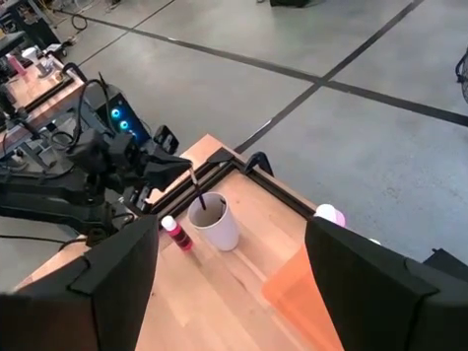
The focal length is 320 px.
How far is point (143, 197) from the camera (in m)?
0.564
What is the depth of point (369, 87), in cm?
209.6
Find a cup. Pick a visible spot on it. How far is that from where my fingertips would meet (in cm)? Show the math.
Where the fingertips would meet: pixel (236, 229), depth ≈ 10.9 cm
Cup: pixel (219, 228), depth ≈ 62.3 cm
Forward = object depth - fingertip depth = 62.3 - 10.9 = 51.4 cm
Right of the fingertips ≈ 1.7 cm
Down from the fingertips ≈ 8.5 cm
Straight-line distance = √(forward² + right² + down²) = √(51.4² + 1.7² + 8.5²) = 52.1 cm
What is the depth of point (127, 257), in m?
0.075
